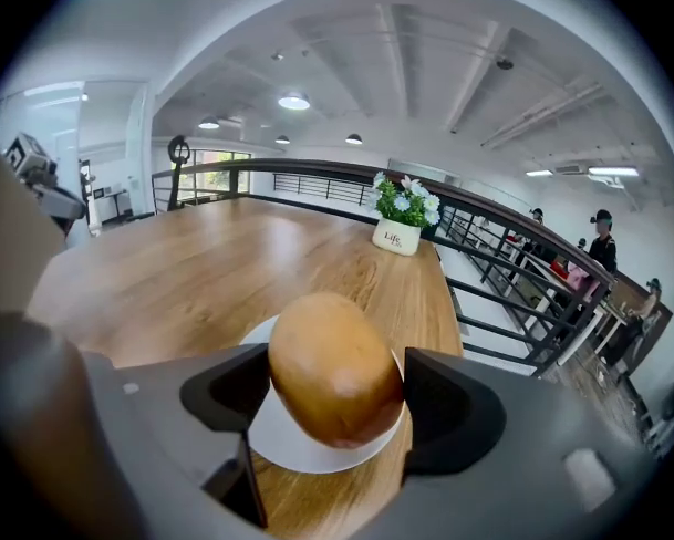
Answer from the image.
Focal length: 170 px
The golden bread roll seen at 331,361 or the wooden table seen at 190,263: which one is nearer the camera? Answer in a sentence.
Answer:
For the golden bread roll seen at 331,361 versus the wooden table seen at 190,263, closer to the camera is the golden bread roll.
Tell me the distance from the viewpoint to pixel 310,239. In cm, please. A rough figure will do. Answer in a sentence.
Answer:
Along the camera's viewing axis, pixel 310,239 is 40 cm out.
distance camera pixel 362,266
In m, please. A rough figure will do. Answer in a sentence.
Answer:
Along the camera's viewing axis, pixel 362,266 is 0.32 m out.
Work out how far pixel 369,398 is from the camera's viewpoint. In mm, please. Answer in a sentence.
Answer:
Pixel 369,398 sits 63 mm from the camera.
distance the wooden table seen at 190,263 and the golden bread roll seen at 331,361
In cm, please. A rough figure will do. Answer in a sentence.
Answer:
The 3D distance between the wooden table seen at 190,263 and the golden bread roll seen at 331,361 comes to 31 cm.
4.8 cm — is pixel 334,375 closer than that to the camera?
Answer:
no
